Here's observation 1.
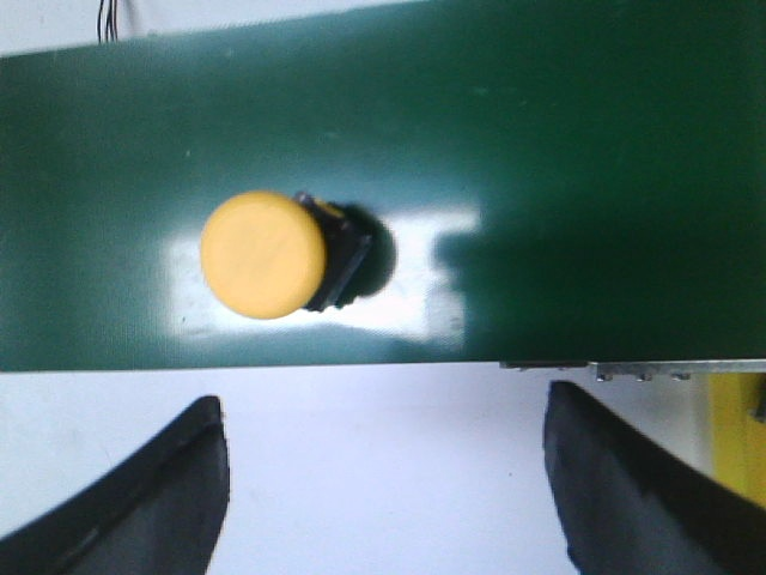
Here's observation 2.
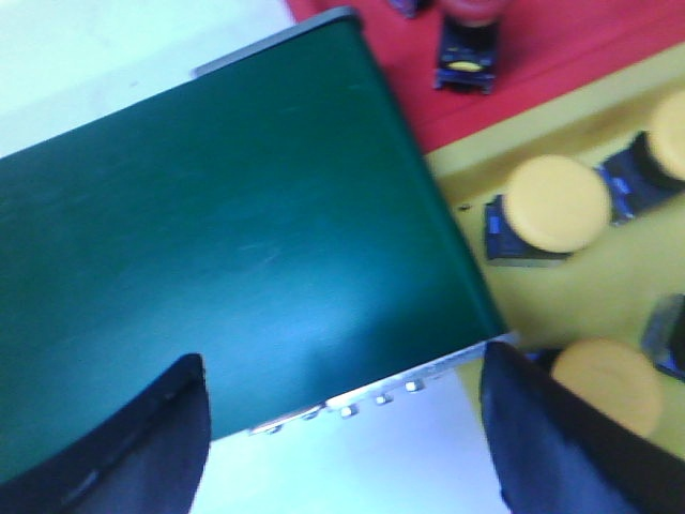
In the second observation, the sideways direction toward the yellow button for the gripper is right.
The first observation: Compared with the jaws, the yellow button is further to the left in the image.
